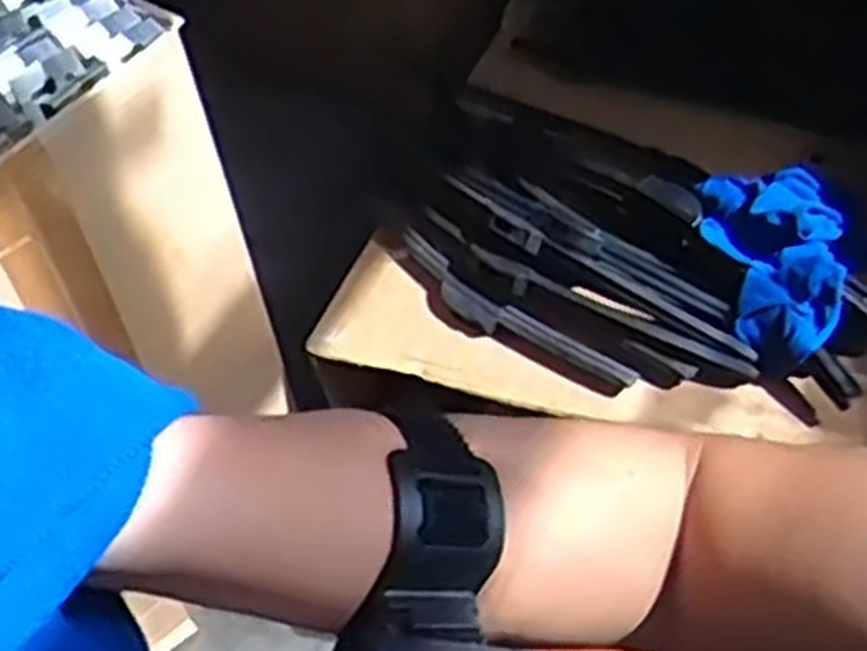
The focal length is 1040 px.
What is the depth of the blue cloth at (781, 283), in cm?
89.9
